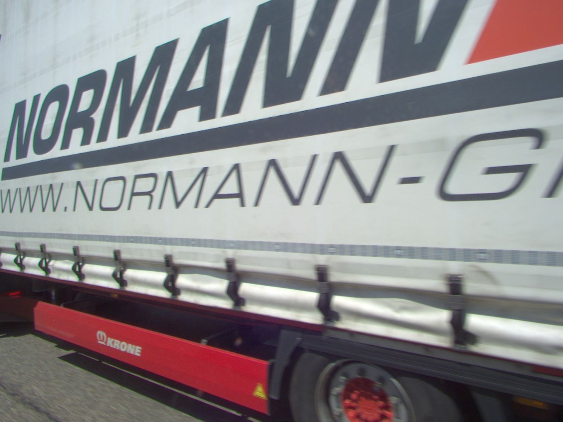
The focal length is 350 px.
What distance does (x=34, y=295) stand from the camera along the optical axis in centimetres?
432

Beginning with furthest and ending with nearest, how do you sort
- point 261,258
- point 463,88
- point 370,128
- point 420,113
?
1. point 261,258
2. point 370,128
3. point 420,113
4. point 463,88

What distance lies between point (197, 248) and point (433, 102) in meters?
1.50

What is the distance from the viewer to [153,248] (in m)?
2.34

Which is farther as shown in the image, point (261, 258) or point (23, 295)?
point (23, 295)

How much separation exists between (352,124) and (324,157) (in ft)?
0.70

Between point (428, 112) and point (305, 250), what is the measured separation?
812mm

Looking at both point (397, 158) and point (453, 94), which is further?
point (397, 158)

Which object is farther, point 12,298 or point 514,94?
point 12,298

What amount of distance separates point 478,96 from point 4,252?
458 cm

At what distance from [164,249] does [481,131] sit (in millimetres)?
1892

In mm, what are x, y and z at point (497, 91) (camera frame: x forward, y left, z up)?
(1166, -737, 390)

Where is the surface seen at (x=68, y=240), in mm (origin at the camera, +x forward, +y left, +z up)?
(3046, 1846, -246)

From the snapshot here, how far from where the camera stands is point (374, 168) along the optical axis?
1.45 meters

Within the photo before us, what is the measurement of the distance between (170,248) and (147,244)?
21 centimetres

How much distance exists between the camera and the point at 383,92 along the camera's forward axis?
1389 millimetres

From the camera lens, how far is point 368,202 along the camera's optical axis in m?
1.56

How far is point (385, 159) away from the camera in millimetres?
1539

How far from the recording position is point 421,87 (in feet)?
4.34

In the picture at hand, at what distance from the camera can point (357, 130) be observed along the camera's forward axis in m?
1.51

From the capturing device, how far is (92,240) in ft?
9.32

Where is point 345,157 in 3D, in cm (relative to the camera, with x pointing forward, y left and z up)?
(156, -29, 23)

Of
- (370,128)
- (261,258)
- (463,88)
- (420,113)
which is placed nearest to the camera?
(463,88)
